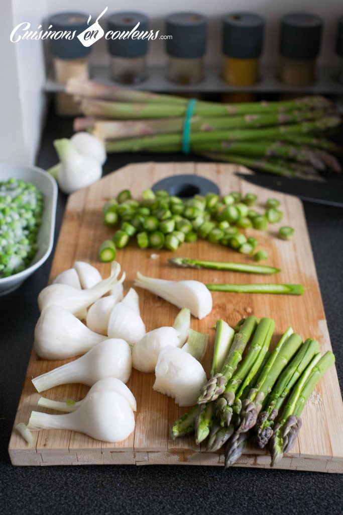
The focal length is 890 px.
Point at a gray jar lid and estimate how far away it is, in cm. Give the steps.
Pixel: (186, 35)
Edge pixels: (186, 12), (187, 58)
Size in pixels = √((187 − 186)² + (58 − 12)²) = 46 px
Physical size ≈ 4.1 cm
Depth = focal length × physical size ÷ size in pixels = 890 × 4.1 ÷ 46 = 79.3 cm
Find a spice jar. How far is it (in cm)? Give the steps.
Pixel: (68, 57)
Edge pixels: (68, 114), (69, 12)
Size in pixels = √((69 − 68)² + (114 − 12)²) = 102 px
Physical size ≈ 9.2 cm
Depth = focal length × physical size ÷ size in pixels = 890 × 9.2 ÷ 102 = 80.3 cm
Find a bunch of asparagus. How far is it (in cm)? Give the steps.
Pixel: (254, 390)
Edge pixels: (208, 450), (299, 336)
Size in pixels = √((299 − 208)² + (450 − 336)²) = 146 px
Physical size ≈ 9.2 cm
Depth = focal length × physical size ÷ size in pixels = 890 × 9.2 ÷ 146 = 56.1 cm
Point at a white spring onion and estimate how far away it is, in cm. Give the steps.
Pixel: (92, 418)
Edge pixels: (28, 421), (133, 415)
Size in pixels = √((133 − 28)² + (421 − 415)²) = 105 px
Physical size ≈ 6.4 cm
Depth = focal length × physical size ÷ size in pixels = 890 × 6.4 ÷ 105 = 54.2 cm
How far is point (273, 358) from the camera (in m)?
0.58
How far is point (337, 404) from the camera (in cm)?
57.1
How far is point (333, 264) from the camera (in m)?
0.70
